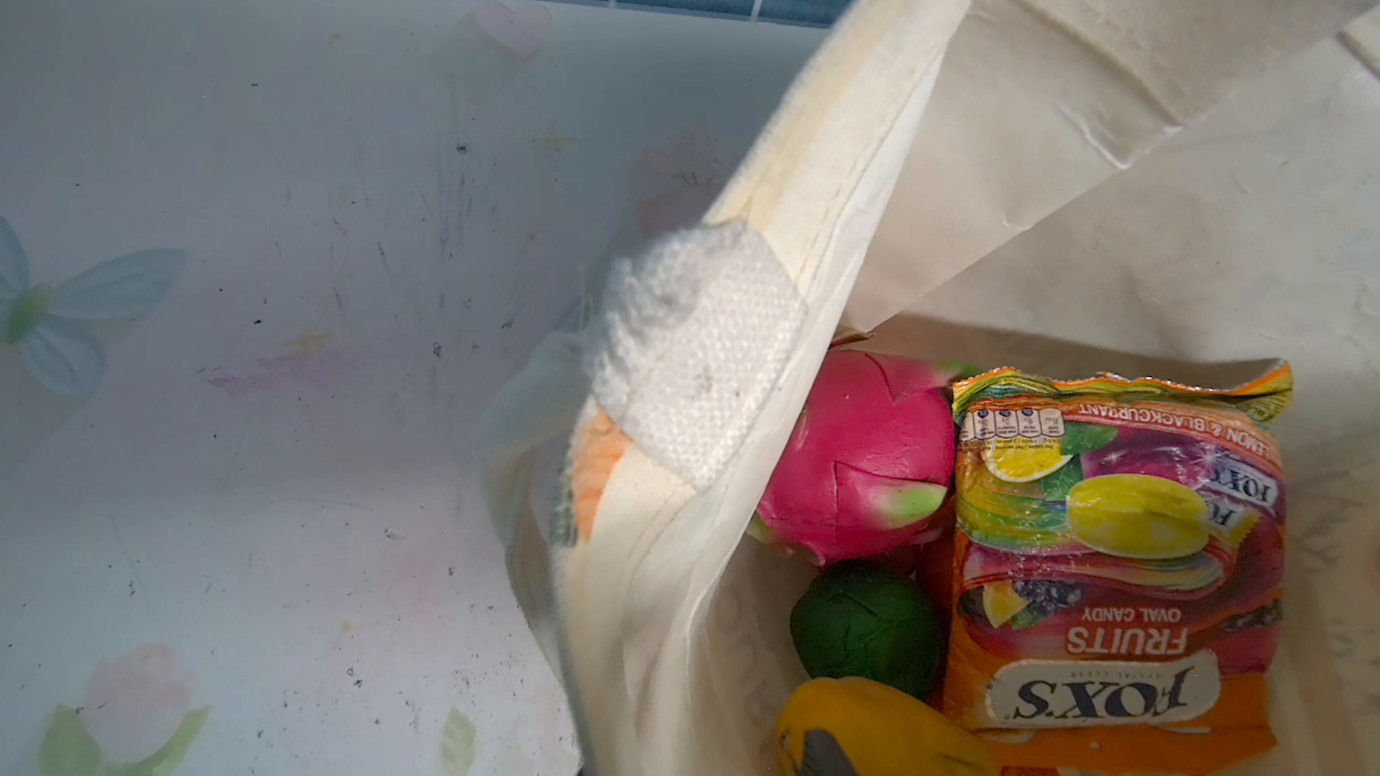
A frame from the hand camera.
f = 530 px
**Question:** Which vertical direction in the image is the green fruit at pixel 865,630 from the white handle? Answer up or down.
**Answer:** Down

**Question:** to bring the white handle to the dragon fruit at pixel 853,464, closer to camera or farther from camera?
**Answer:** Farther

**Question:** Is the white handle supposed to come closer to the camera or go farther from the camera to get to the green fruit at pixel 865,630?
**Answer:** Farther

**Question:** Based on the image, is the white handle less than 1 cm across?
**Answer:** No

